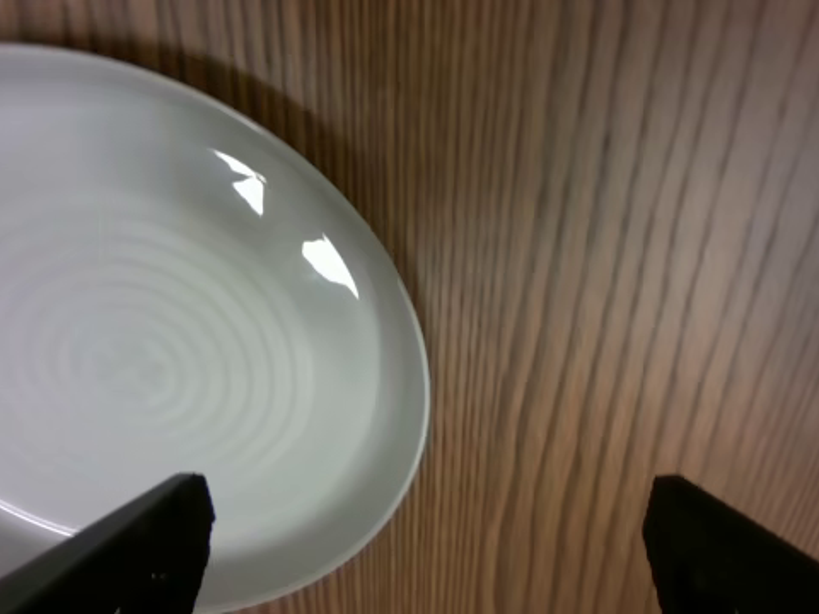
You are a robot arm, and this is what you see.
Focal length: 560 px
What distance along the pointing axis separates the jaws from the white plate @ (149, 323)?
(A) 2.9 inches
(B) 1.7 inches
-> (A)
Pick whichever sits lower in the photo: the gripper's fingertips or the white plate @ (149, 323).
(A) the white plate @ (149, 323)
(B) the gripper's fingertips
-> (B)
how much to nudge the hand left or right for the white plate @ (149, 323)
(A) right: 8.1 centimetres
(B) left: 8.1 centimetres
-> (B)
